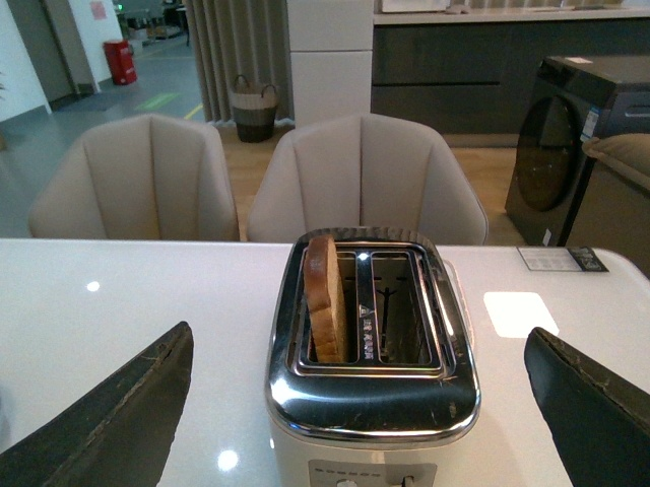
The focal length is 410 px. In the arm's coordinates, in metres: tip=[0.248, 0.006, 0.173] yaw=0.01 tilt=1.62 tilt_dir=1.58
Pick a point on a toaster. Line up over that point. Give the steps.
Toaster: at (372, 390)
Where the gripper would land: below the picture
Gap right in the picture ~ 0.018 m
Gap up in the picture ~ 0.119 m
Picture right, in the arm's axes = (cos(yaw), sin(yaw)) = (cos(0.01), sin(0.01)) = (1.000, 0.010)
Picture up, in the arm's axes = (-sin(yaw), cos(yaw)) = (-0.010, 1.000)
Move = gap right * picture right + gap up * picture up = 0.018 * (1.000, 0.010) + 0.119 * (-0.010, 1.000) = (0.017, 0.119) m
Target = tip + move = (0.248, 0.006) + (0.017, 0.119) = (0.265, 0.125) m
Length of the move = sqrt(0.017**2 + 0.119**2) = 0.120 m
Lined up already (within 0.02 m)? 0.120 >= 0.02, so no
